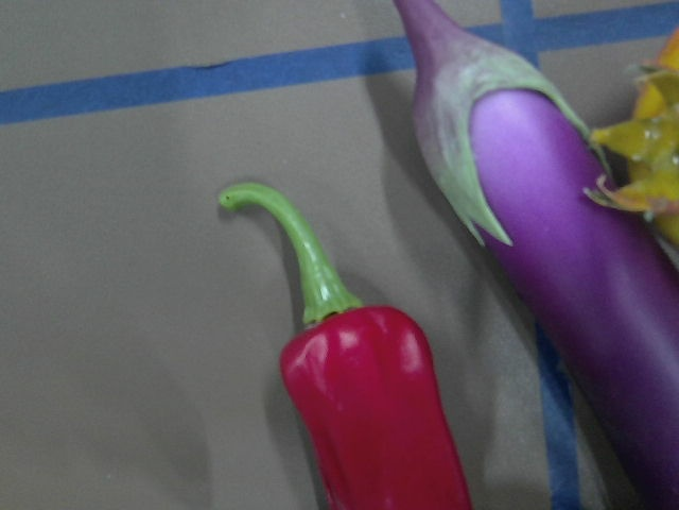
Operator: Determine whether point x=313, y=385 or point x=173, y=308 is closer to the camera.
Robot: Point x=313, y=385
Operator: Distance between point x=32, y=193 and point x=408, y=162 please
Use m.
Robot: ~0.119 m
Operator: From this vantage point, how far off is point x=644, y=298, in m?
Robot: ~0.122 m
